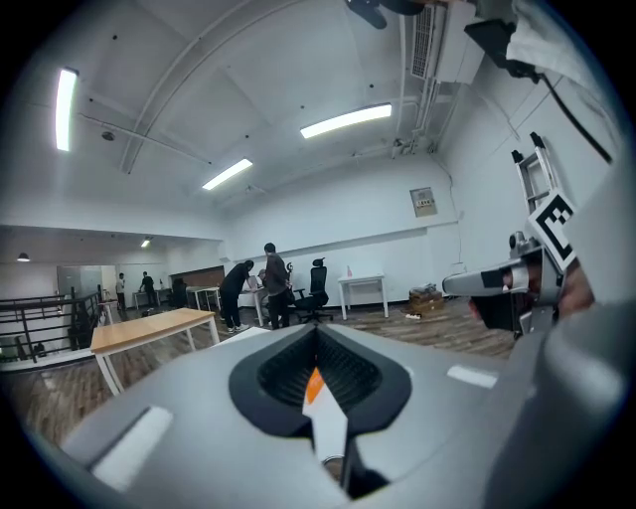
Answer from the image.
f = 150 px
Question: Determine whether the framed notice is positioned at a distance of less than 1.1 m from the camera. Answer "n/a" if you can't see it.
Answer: no

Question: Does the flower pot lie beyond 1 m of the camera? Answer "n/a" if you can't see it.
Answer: n/a

